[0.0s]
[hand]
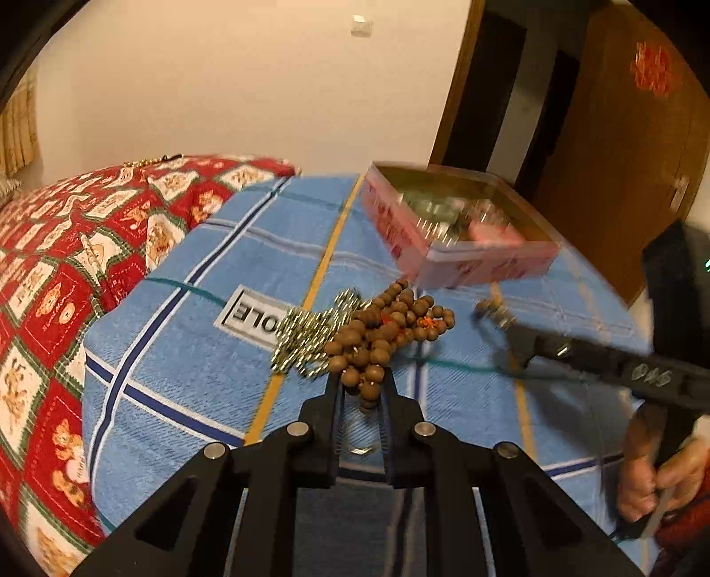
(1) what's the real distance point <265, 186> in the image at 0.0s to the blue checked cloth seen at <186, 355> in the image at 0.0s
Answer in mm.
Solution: 212 mm
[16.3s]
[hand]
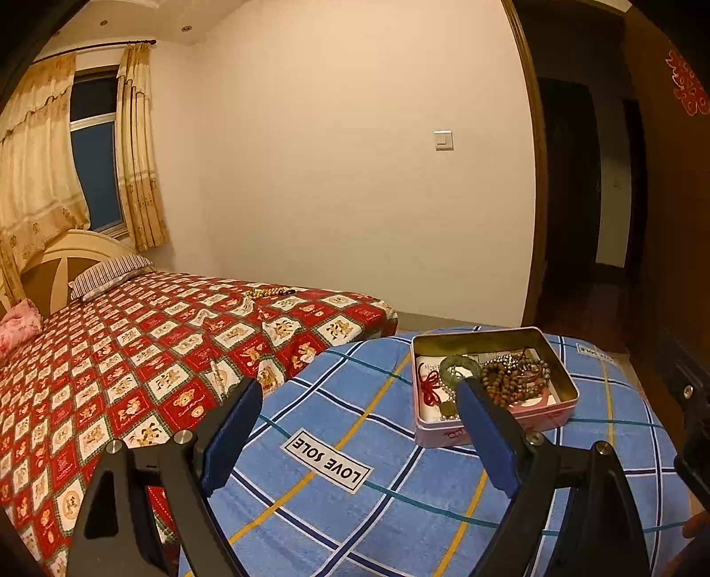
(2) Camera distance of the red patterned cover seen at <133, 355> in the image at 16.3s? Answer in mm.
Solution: 487 mm
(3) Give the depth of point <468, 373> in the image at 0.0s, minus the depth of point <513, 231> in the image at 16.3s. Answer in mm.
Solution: -950 mm
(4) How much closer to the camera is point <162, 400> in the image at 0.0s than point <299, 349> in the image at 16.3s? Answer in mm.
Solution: 363 mm
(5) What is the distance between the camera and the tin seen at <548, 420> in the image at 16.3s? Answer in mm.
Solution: 235 mm
